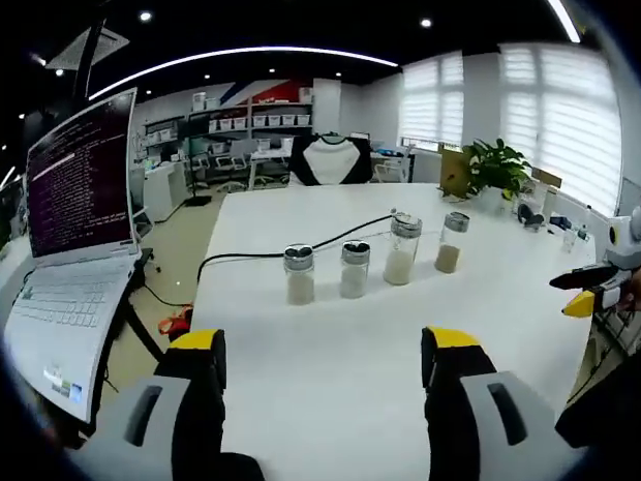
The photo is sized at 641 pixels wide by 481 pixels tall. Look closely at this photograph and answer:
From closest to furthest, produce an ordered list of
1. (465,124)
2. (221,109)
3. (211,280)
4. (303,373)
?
(303,373) < (211,280) < (465,124) < (221,109)

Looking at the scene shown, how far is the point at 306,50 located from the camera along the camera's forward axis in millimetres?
2848

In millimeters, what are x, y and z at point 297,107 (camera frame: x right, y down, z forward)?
(-553, -3060, 4318)

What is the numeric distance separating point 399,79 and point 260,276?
457.3cm

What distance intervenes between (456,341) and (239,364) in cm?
26.1

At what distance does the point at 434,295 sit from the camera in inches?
13.84

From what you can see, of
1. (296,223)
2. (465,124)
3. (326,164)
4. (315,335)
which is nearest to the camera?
(315,335)

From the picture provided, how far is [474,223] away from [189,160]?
436.9 centimetres

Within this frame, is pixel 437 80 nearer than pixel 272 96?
Yes

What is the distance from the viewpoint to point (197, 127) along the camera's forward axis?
10.110 ft

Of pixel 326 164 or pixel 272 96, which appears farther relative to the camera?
pixel 272 96

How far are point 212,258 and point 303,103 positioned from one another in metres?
4.895

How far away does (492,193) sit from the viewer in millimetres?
877

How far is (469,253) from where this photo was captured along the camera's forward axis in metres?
0.467

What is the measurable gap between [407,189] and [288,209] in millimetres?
628

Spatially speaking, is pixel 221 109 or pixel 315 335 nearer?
pixel 315 335

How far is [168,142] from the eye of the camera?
150.58 inches

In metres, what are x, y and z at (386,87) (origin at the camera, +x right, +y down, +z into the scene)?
(1.385, -3.262, 3.652)

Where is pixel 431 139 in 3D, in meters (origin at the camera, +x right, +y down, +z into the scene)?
(1.782, -1.625, 2.897)

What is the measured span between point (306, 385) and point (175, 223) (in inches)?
122.78

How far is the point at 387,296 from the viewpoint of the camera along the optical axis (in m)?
0.361

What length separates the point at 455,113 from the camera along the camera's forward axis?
7.400ft

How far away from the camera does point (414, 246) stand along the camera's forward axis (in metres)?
0.362
